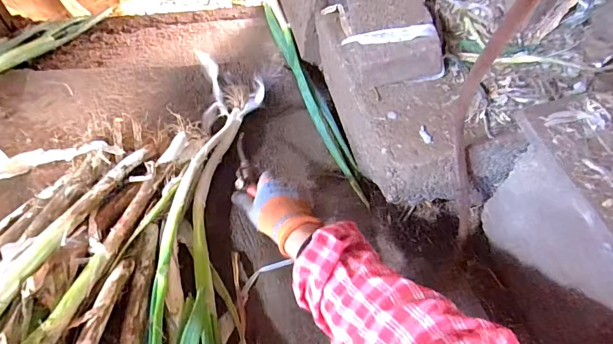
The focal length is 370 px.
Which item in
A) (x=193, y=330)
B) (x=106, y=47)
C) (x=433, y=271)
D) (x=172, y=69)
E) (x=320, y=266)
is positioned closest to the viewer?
(x=320, y=266)

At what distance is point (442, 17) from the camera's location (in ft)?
1.899

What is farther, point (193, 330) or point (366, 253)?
point (193, 330)

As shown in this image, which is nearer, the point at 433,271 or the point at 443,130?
the point at 443,130

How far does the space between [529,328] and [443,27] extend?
1.432ft

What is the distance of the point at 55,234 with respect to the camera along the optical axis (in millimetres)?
459

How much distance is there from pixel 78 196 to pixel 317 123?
42.1 centimetres

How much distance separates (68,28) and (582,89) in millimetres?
959

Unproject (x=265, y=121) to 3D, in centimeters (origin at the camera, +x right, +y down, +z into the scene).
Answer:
(-8.2, -10.0, 74.1)

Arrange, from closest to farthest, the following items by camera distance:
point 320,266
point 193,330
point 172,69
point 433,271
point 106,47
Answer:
1. point 320,266
2. point 193,330
3. point 433,271
4. point 172,69
5. point 106,47

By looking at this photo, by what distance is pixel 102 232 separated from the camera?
50.7 centimetres

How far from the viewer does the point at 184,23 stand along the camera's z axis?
894mm

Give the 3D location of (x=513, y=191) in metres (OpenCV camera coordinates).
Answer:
(0.253, 0.024, 0.467)

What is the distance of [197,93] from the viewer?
73.0 cm

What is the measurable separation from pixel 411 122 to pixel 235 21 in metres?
0.589

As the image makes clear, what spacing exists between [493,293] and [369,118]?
297 mm

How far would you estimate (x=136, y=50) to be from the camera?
816 mm

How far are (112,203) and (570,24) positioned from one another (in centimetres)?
67.8

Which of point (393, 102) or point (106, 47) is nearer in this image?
point (393, 102)

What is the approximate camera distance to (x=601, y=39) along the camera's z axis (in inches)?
20.42

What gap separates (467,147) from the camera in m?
0.470

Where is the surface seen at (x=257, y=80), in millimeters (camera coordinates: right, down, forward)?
(-91, -169, 685)

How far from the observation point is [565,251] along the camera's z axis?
41.1 cm
